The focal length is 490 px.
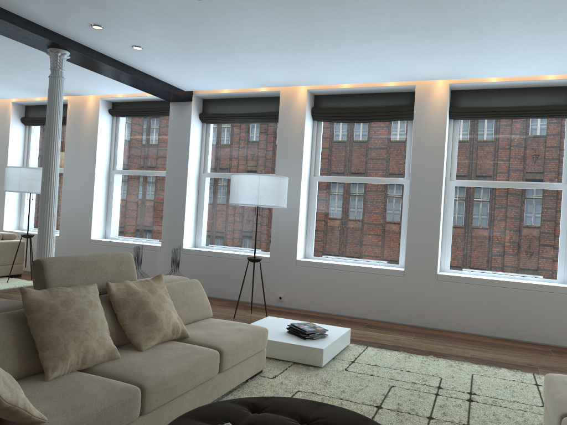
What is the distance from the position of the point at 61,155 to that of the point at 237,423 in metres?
7.95

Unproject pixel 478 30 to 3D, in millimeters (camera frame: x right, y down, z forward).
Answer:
(1705, -1594, 4289)

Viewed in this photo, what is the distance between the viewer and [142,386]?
2.50 meters

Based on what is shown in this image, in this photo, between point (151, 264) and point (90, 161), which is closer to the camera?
point (151, 264)

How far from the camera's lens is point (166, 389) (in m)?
2.64

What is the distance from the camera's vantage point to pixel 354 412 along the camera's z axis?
7.70 ft

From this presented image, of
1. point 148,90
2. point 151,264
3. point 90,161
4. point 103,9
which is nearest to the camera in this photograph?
point 103,9

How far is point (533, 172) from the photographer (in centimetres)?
595

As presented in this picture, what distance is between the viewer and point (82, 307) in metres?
2.69

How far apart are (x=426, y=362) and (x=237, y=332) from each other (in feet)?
6.23

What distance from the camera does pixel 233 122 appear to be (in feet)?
24.4

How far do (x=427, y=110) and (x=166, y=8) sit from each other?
3388 millimetres

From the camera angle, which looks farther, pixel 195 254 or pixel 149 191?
pixel 149 191

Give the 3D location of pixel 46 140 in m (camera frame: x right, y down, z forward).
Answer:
(-2.53, -0.77, 5.25)

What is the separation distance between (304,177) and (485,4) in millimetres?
3443

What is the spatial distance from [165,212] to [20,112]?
387 cm

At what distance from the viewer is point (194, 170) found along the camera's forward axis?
7543 mm

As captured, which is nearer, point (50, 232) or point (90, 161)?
point (50, 232)

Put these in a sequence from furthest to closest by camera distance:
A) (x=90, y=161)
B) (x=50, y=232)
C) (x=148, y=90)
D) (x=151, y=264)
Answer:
(x=90, y=161)
(x=151, y=264)
(x=148, y=90)
(x=50, y=232)

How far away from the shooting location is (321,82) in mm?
6289

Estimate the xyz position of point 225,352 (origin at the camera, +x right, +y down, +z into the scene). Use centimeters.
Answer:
(-39, 93, 325)

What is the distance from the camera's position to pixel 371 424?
2.23 m

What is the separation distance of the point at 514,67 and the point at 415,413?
3.84 meters
